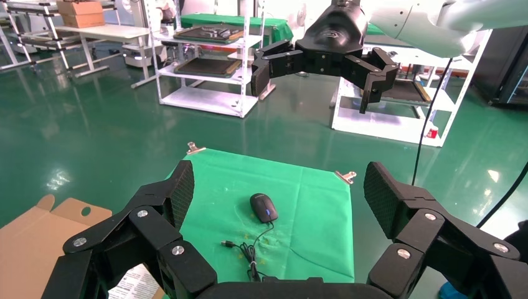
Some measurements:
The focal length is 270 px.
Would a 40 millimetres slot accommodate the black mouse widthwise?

No

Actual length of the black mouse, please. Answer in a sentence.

I make the black mouse about 83 millimetres.

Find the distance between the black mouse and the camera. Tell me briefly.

About 718 millimetres from the camera.

